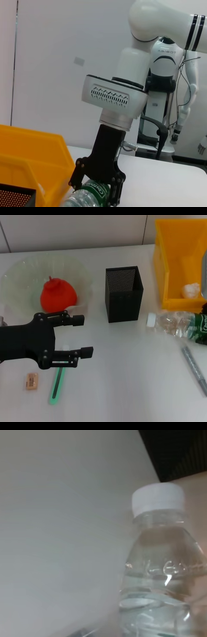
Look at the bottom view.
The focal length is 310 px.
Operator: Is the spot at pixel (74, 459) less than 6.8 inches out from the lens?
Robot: no
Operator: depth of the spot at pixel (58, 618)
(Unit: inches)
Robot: 7.8 inches
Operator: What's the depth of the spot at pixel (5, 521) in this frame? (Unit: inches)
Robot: 8.3 inches
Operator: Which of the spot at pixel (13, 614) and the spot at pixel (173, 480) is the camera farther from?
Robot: the spot at pixel (173, 480)
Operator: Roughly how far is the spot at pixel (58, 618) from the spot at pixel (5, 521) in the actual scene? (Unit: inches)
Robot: 2.9 inches
